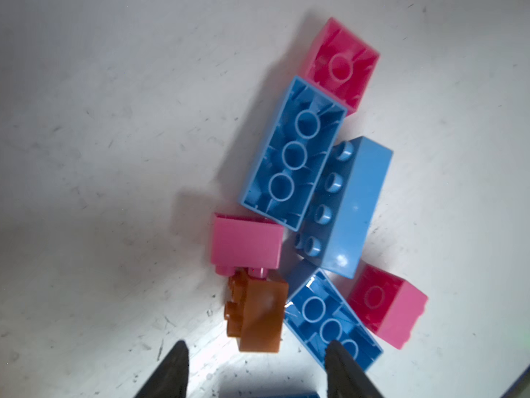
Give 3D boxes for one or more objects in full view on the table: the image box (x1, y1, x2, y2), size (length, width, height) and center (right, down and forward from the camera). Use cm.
- pink toy brick: [299, 18, 380, 115]; [3.4, 3.2, 2.4]; [3.6, -6.3, 13.7] cm

